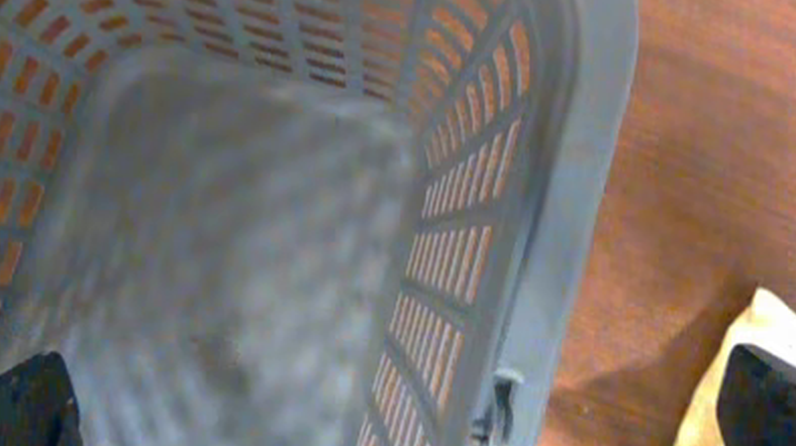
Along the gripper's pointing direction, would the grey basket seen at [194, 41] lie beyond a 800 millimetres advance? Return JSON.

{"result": false}

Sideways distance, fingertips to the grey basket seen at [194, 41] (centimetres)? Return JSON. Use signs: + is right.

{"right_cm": -13.3}

